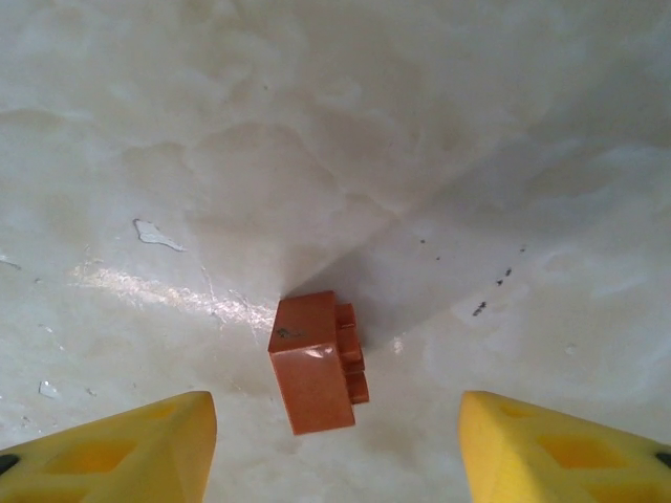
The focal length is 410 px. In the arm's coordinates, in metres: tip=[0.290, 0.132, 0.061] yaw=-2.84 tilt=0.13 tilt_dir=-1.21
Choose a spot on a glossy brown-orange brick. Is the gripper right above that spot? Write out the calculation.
Glossy brown-orange brick: pixel (312, 362)
Where the gripper would land: (338, 359)
Gap right in the picture ≈ -0.007 m
Gap up in the picture ≈ -0.001 m
Picture right, in the arm's axes = (cos(yaw), sin(yaw)) = (cos(-2.84), sin(-2.84)) = (-0.955, -0.297)
Picture up, in the arm's axes = (-sin(yaw), cos(yaw)) = (0.297, -0.955)
Move = gap right × picture right + gap up × picture up = -0.007 × (-0.955, -0.297) + (-0.001) × (0.297, -0.955) = (0.006, 0.003) m
Target = tip + move = (0.290, 0.132) + (0.006, 0.003) = (0.296, 0.135) m
Length of the move = √(0.006² + 0.003²) = 0.007 m
Lined up (within 0.02 m)? 0.007 < 0.02, so yes
